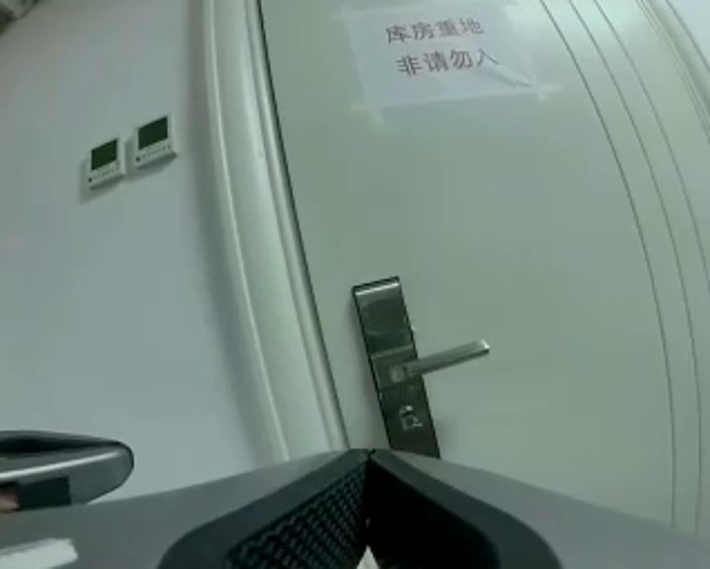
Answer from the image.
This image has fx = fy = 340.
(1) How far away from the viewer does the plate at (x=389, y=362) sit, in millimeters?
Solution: 459
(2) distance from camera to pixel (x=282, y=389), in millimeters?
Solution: 459
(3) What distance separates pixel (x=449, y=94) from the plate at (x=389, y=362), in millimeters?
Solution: 437
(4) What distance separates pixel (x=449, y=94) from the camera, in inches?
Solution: 19.7
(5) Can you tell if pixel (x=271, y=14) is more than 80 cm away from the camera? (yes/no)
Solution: No
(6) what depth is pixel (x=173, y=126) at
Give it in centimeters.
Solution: 52.3
